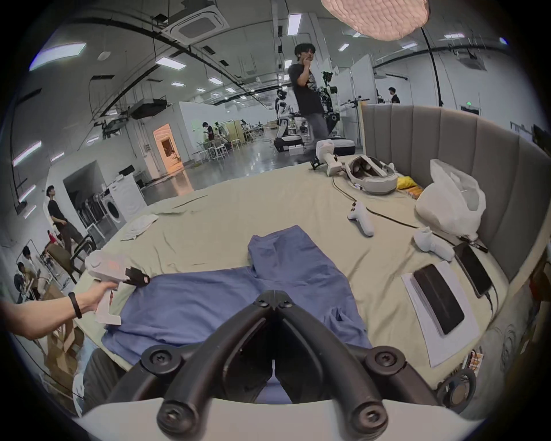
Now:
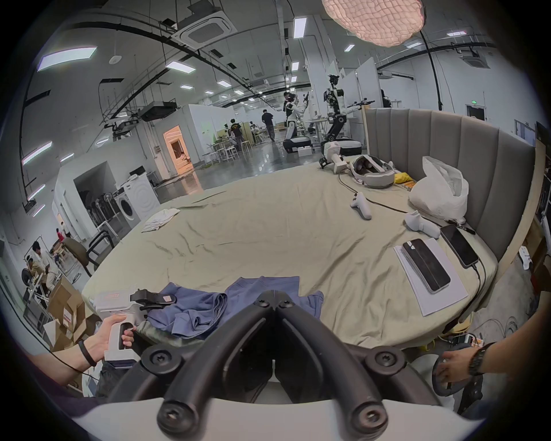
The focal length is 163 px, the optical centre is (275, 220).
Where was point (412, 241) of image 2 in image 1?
[425, 269]
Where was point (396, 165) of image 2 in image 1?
[397, 168]
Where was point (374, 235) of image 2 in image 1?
[378, 259]
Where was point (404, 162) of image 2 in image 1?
[406, 164]
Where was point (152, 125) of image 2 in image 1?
[142, 123]
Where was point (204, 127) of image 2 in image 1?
[194, 125]
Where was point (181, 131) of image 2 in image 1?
[171, 130]
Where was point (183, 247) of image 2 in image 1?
[155, 264]
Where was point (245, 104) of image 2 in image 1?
[237, 102]
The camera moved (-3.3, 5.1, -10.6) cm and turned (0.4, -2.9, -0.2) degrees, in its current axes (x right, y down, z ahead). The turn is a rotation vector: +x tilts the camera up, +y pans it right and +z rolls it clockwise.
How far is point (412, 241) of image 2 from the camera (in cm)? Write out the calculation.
Same point in image 1: (425, 269)
Lens distortion: too large to triangulate
Depth ~ 33.9 cm
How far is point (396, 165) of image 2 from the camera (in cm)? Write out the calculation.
Same point in image 1: (397, 168)
Lens distortion: too large to triangulate
Depth ~ 73.0 cm
